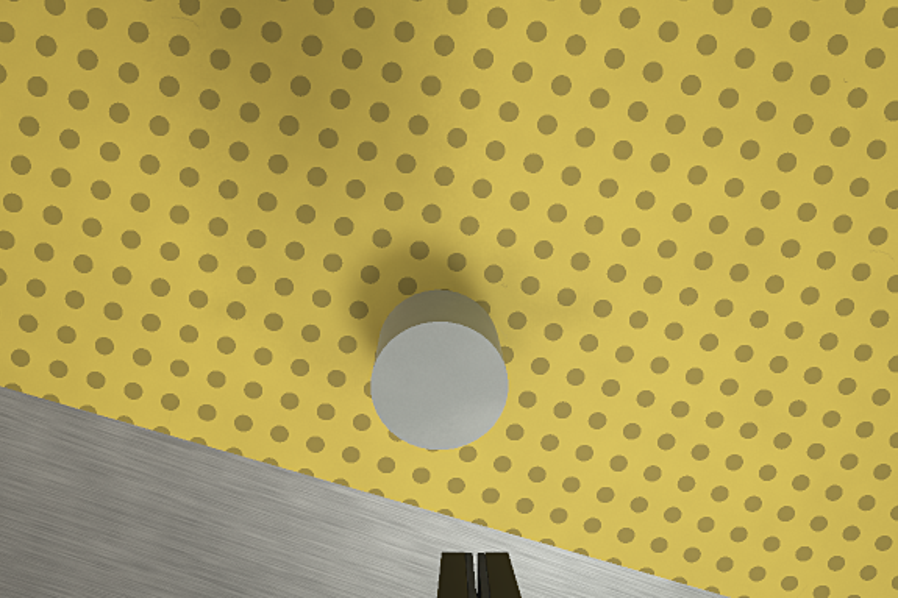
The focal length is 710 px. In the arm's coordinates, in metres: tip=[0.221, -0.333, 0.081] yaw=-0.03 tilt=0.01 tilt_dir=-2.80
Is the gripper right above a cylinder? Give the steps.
Cylinder: pixel (439, 372)
Where the gripper would land: (459, 398)
Error right in the image ≈ -0.007 m
Error up in the image ≈ 0.010 m
Image right, in the arm's axes = (cos(yaw), sin(yaw)) = (cos(-0.03), sin(-0.03)) = (1.000, -0.030)
Image up, in the arm's axes = (-sin(yaw), cos(yaw)) = (0.030, 1.000)
Move = error right × image right + error up × image up = -0.007 × (1.000, -0.030) + 0.010 × (0.030, 1.000) = (-0.007, 0.010) m
New position = tip + move = (0.221, -0.333) + (-0.007, 0.010) = (0.214, -0.323) m
Distance to move = √((-0.007)² + 0.010²) = 0.012 m
Lined up (within 0.02 m)? 0.012 < 0.02, so yes
